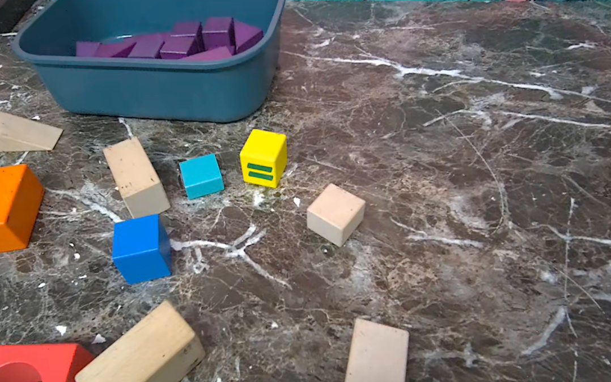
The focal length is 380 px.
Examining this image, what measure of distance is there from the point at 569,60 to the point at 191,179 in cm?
37.7

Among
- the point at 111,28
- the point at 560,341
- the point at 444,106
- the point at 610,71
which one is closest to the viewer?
the point at 560,341

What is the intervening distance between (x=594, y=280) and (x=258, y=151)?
0.756 ft

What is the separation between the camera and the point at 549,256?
265 millimetres

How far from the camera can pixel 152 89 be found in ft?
1.077

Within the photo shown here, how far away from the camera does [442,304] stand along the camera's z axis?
0.242m

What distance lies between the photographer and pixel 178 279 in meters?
0.250

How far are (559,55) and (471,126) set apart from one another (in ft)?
0.473

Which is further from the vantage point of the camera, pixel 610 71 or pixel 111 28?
pixel 111 28

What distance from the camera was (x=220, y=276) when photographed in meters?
0.252

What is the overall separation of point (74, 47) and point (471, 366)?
46.3 cm

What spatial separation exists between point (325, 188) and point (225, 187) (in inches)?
3.33

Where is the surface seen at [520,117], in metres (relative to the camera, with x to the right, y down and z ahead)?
(0.181, -0.056, 0.357)

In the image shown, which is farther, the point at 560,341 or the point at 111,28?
the point at 111,28

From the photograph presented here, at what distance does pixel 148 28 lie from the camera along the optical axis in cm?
44.6

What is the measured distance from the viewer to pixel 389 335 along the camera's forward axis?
0.696ft

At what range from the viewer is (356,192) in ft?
0.989

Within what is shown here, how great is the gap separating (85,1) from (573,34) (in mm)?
520

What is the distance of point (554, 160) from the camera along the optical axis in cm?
32.3

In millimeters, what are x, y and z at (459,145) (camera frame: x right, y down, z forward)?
(124, -33, 335)

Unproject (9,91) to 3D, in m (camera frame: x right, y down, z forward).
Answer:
(-0.331, -0.103, 0.398)

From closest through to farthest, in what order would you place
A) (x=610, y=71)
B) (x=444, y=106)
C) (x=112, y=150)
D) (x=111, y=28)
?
(x=112, y=150) < (x=444, y=106) < (x=610, y=71) < (x=111, y=28)

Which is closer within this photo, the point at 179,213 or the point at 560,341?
the point at 560,341
